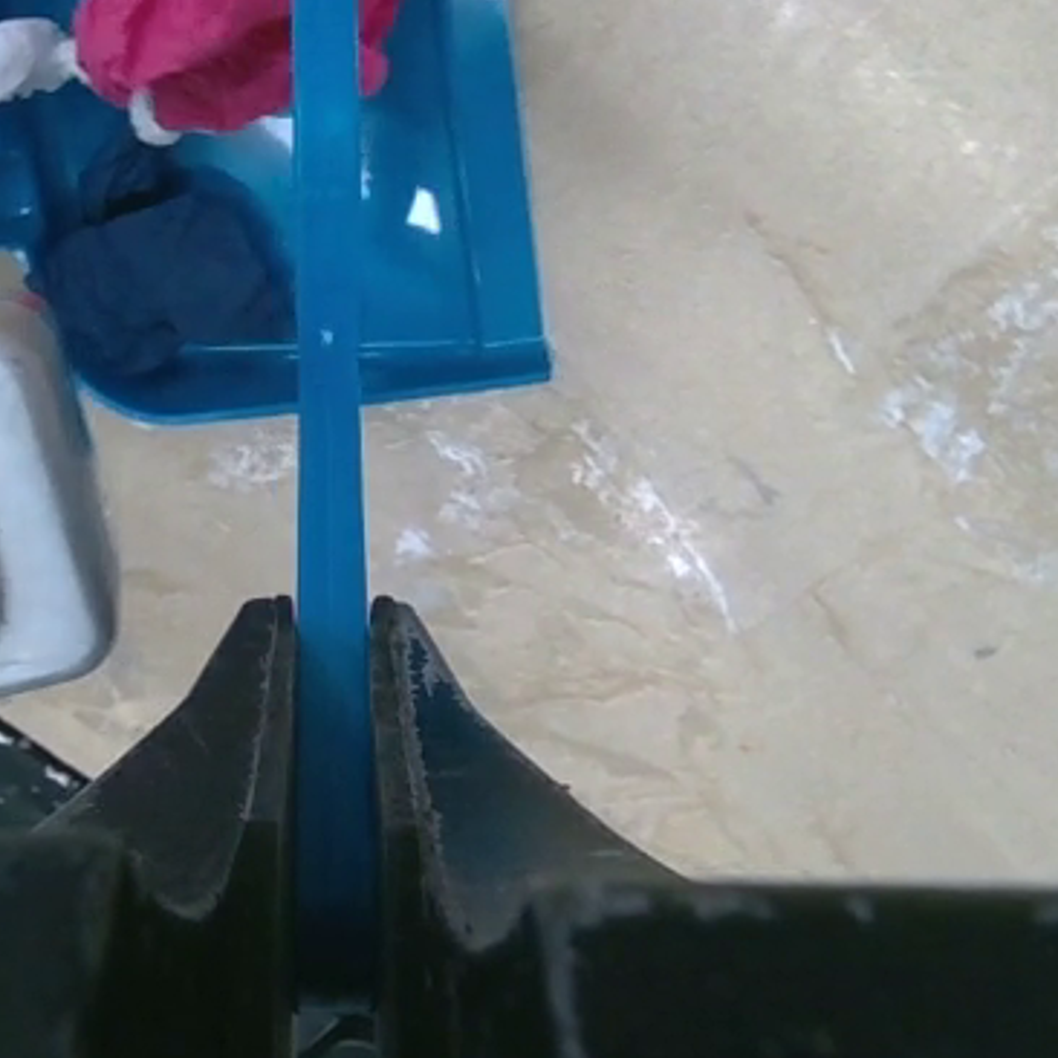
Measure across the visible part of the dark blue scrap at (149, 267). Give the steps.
True size ≈ 4.7 cm
Endpoints: (107, 149), (180, 351)
Size in the image = √((180 − 107)² + (351 − 149)²) = 215 px
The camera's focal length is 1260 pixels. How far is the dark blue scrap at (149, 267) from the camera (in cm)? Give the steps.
Depth = focal length × true size / size in the image = 1260 × 4.7 / 215 = 27.5 cm
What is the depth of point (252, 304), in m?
0.287
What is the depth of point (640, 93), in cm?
27.0
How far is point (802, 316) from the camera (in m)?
0.283
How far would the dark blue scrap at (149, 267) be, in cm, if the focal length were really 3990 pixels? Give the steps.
Depth = focal length × true size / size in the image = 3990 × 4.7 / 215 = 87.2 cm
